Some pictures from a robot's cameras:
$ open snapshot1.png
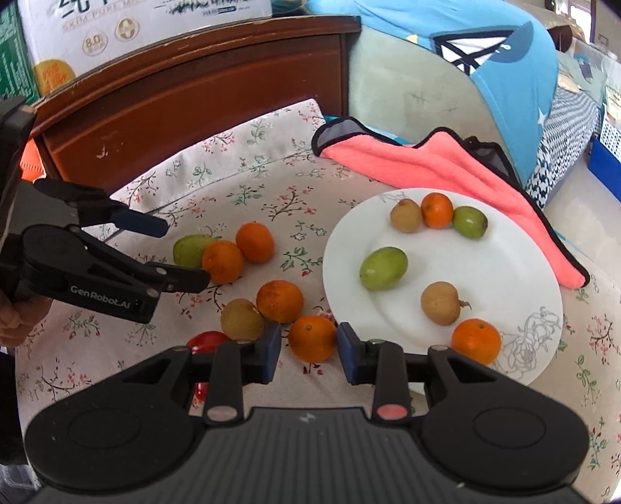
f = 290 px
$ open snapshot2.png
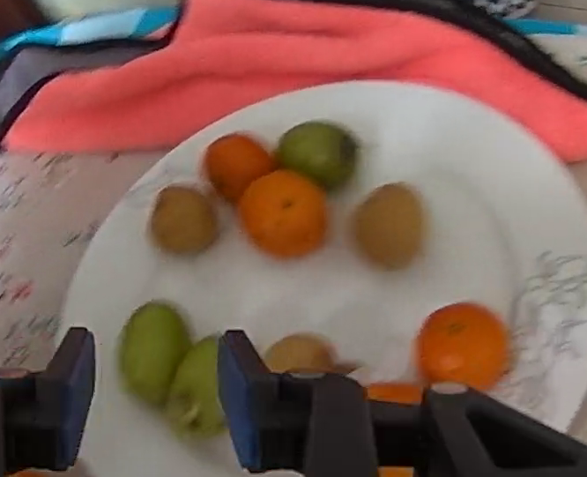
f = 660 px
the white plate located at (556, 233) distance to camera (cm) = 22.2
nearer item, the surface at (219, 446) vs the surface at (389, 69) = surface at (219, 446)
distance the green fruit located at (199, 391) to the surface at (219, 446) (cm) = 2.5
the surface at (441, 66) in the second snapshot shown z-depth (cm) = 28.4
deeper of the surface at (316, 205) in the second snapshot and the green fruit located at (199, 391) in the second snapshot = surface at (316, 205) in the second snapshot
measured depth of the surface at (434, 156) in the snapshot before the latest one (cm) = 27.4
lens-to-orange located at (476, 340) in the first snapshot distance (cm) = 14.5
